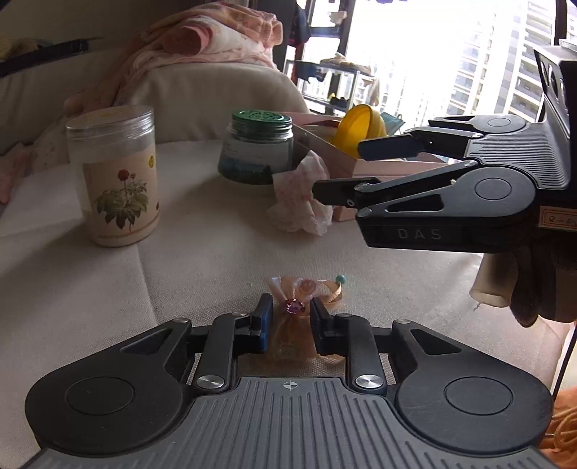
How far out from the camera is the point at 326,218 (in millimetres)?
239

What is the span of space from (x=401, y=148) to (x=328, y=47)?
9.735 feet

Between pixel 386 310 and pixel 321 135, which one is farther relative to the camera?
pixel 321 135

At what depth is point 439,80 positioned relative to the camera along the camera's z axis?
1715 millimetres

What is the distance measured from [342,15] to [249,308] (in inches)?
112.76

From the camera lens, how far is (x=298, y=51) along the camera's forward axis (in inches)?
106.66

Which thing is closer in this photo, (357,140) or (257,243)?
(257,243)

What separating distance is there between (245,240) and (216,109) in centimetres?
27.4

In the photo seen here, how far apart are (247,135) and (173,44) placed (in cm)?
25.8

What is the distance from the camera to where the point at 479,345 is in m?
0.16

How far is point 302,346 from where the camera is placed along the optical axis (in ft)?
0.43

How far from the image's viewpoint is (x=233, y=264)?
0.20 m

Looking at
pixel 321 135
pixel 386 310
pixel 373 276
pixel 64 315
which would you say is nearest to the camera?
pixel 64 315

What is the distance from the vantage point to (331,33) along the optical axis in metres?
2.20

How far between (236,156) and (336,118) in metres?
0.24

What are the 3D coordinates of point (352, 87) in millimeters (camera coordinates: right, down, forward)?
(502, -1183, 1854)

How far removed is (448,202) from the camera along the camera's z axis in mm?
100

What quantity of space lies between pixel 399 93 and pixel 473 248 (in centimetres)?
249.2

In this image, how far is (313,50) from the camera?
2557 millimetres

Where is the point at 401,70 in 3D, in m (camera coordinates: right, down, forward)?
(1.007, -1.487, 1.914)

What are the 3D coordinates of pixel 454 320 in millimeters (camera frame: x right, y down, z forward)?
(134, 67, 182)

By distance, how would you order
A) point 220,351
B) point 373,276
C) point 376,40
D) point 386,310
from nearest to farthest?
point 220,351, point 386,310, point 373,276, point 376,40
